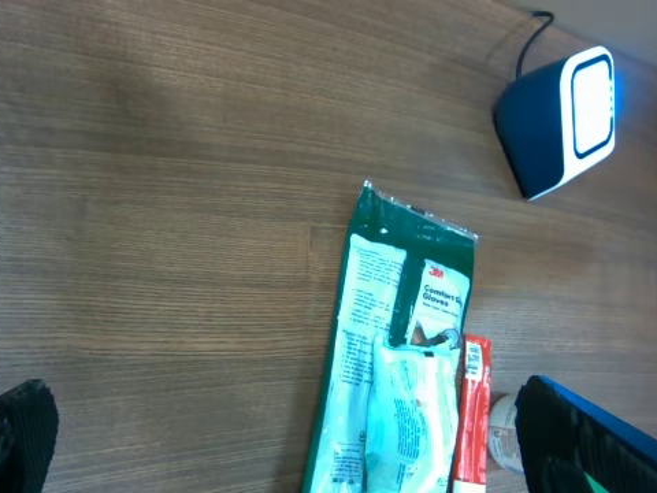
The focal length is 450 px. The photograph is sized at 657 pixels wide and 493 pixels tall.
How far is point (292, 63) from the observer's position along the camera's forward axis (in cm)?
36.8

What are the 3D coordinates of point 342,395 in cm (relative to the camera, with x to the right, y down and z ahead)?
(1.0, 10.8, 32.4)

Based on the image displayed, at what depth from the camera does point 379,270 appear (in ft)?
1.19

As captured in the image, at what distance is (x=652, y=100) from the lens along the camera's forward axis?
0.64m

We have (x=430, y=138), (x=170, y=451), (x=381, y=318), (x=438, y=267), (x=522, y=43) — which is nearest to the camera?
(x=170, y=451)

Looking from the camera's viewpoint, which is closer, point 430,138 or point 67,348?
point 67,348

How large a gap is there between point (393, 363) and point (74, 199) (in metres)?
0.25

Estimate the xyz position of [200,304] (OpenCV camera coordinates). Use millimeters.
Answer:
(-89, 40, 302)

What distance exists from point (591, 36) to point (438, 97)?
29.7cm

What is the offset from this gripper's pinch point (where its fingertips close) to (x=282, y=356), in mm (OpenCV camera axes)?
(-25, 47, 231)

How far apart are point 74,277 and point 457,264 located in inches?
12.18

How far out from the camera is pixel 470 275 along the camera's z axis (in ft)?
1.37

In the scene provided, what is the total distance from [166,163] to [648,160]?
0.61 metres

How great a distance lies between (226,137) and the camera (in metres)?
0.33

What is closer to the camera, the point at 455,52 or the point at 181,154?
the point at 181,154

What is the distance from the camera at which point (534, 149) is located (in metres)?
0.44

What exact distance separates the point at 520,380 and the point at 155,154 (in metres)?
0.39

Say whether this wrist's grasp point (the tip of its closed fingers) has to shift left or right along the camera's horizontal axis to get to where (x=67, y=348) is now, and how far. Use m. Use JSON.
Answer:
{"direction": "left", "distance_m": 0.151}

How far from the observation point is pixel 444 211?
1.394 ft

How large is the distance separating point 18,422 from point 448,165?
413mm

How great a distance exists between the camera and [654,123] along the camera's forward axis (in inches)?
24.94

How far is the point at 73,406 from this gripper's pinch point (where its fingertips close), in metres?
0.23

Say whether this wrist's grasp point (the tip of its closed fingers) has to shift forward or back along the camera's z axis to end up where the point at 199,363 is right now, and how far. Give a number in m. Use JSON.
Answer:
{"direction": "forward", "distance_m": 0.201}

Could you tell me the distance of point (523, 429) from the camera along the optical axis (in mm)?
91

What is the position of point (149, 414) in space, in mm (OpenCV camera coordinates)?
(-115, 108, 276)

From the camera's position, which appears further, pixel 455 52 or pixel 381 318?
pixel 455 52

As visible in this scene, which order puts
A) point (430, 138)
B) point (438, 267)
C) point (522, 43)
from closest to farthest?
1. point (438, 267)
2. point (430, 138)
3. point (522, 43)
